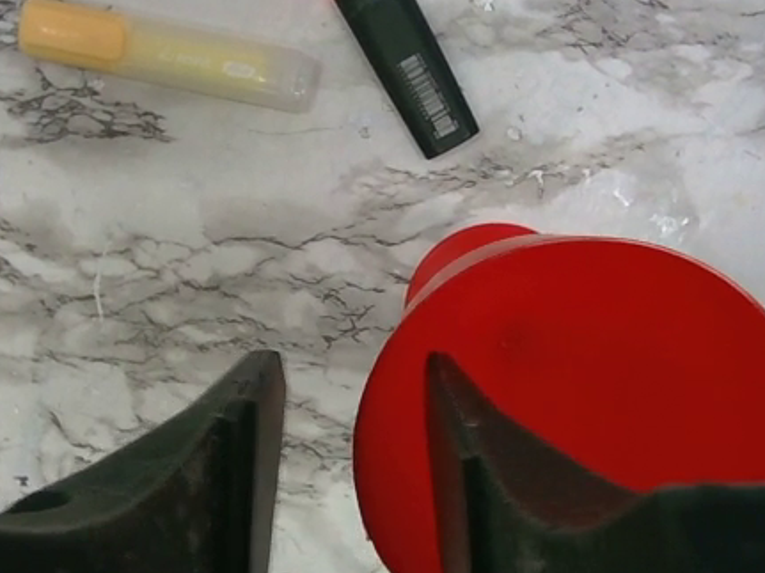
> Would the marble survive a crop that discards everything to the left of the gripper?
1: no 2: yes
2
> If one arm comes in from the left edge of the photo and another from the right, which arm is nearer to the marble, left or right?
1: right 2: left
1
